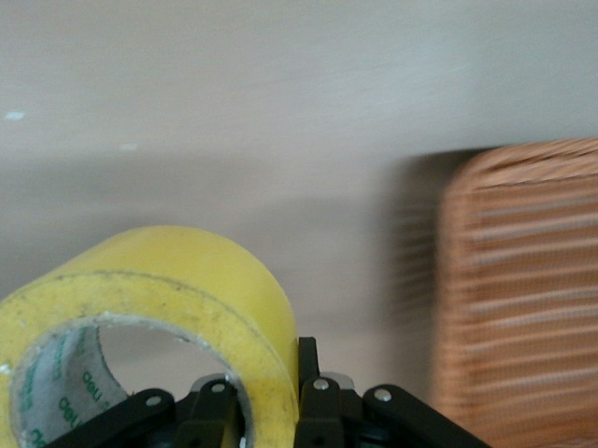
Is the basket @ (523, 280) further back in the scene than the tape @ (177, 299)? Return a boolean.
True
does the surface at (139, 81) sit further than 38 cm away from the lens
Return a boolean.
False
